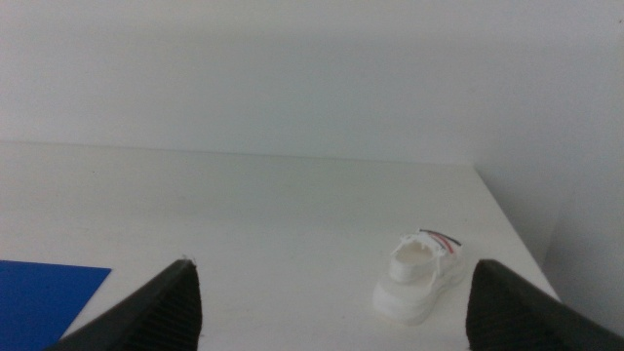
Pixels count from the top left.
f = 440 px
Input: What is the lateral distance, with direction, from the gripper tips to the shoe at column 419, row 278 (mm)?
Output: The side offset from the fingertips to the shoe at column 419, row 278 works out to 82 millimeters to the right.
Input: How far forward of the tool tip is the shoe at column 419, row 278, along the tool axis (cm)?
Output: In the gripper's forward direction, the gap from the tips to the shoe at column 419, row 278 measures 21.0 centimeters.
